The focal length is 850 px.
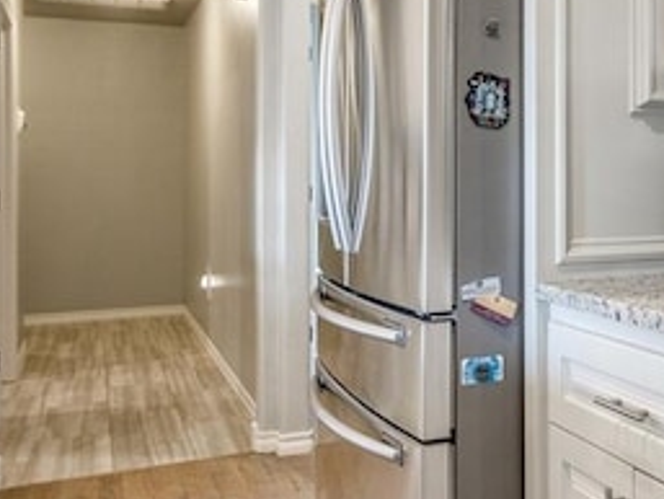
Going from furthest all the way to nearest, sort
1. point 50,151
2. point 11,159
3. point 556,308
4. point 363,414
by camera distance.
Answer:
point 50,151, point 11,159, point 363,414, point 556,308

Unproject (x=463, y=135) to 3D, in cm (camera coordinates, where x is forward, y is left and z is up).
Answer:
(162, -26, 22)

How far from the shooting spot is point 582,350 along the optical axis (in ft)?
4.94

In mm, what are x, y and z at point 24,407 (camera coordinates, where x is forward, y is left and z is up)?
(4842, 1476, -768)

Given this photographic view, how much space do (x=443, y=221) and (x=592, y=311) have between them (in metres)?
0.34

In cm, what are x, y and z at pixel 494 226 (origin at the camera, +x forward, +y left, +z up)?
(165, -32, 5)

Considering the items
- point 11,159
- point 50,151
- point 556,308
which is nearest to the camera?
point 556,308

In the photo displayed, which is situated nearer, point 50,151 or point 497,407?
point 497,407

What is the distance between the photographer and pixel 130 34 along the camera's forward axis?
7417 millimetres

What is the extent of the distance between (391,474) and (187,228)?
18.9ft

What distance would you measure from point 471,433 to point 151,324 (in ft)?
18.9

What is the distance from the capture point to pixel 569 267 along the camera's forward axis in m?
1.63

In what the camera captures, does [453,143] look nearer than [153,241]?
Yes

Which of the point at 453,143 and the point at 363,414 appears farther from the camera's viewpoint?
the point at 363,414

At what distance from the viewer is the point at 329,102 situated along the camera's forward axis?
2034 millimetres

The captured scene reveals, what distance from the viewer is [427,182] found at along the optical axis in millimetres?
1614

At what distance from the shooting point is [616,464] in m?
1.41

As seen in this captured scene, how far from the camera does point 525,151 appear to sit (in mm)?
1643

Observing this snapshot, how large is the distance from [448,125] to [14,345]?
4.45 m

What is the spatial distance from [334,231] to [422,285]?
0.46 meters

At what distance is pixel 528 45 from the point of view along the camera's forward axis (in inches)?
63.5

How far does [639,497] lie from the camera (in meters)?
1.34

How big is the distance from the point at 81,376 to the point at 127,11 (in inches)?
118
